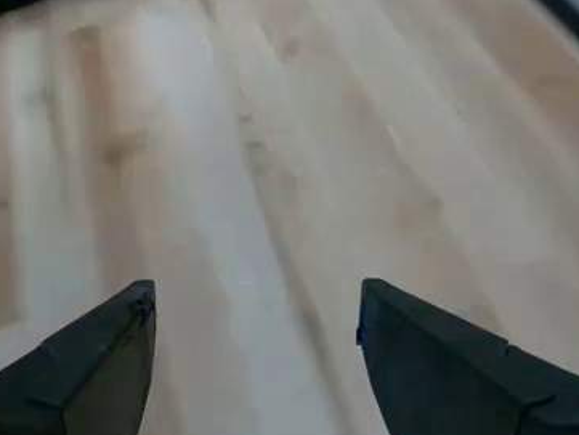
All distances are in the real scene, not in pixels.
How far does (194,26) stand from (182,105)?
0.286ft

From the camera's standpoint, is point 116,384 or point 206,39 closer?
point 116,384

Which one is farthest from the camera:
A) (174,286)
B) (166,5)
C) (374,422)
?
(166,5)

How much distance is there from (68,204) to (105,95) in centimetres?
10.3

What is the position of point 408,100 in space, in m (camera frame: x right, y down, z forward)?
(0.079, -0.080, 0.366)

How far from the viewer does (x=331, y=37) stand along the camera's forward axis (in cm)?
40.5

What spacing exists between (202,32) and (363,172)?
0.19 metres

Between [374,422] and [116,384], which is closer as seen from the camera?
[116,384]

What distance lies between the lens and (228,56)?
0.41 metres

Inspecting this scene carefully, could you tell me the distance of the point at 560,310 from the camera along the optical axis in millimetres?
288

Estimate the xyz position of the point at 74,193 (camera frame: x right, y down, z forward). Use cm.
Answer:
(-15.4, -1.7, 35.4)

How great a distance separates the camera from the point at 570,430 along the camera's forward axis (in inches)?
2.24

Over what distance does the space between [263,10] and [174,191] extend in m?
0.18

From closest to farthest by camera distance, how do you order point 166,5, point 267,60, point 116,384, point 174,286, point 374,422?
point 116,384 → point 374,422 → point 174,286 → point 267,60 → point 166,5

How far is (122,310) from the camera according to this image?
8.4cm

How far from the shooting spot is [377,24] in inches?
15.98

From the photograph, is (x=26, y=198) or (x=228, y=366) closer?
(x=228, y=366)

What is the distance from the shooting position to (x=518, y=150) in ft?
1.11

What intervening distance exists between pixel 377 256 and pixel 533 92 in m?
0.16

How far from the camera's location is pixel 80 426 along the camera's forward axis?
0.193ft

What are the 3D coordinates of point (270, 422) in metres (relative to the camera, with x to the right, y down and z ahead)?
(-0.011, 0.106, 0.270)

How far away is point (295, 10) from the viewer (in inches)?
16.68

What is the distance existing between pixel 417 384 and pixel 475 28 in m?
0.36
